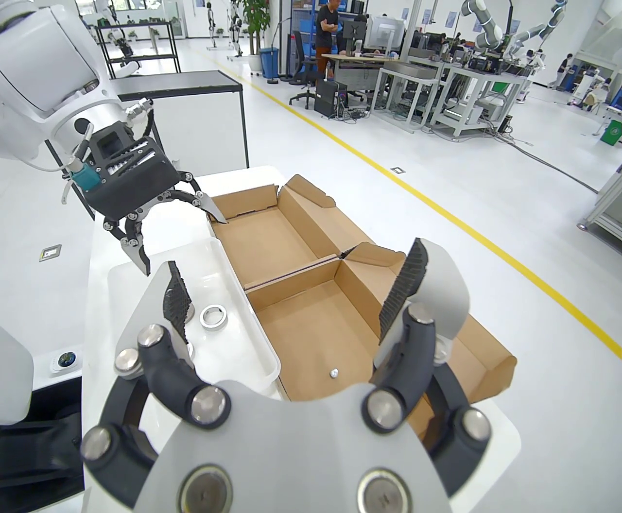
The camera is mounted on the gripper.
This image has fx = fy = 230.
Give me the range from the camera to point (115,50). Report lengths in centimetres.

370.2

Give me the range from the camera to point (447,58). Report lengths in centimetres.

313.6

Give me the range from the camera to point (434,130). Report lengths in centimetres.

329.5

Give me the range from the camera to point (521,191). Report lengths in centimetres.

226.8

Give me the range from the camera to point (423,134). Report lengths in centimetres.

321.2

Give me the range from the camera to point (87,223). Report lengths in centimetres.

163.9

